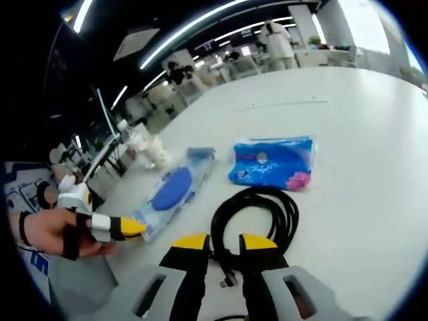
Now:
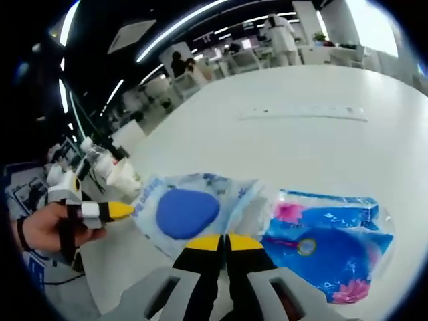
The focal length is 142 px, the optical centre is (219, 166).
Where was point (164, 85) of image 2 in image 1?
[167, 91]
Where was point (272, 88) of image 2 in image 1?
[262, 89]
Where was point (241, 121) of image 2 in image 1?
[239, 111]
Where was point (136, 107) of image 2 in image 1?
[139, 113]
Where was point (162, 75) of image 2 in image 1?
[165, 82]
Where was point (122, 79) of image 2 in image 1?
[126, 86]
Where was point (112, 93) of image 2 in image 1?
[116, 99]
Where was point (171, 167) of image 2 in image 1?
[189, 143]
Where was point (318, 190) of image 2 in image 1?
[284, 137]
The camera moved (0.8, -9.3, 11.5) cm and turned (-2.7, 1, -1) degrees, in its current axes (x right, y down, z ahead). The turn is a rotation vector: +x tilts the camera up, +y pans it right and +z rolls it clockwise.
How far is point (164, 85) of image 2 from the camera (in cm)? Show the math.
In image 1: (167, 91)
Lens distortion: too large to triangulate
Estimated depth ≈ 331.4 cm
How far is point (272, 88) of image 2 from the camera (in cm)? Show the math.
In image 1: (262, 89)
Lens distortion: too large to triangulate
Estimated depth ≈ 38.8 cm
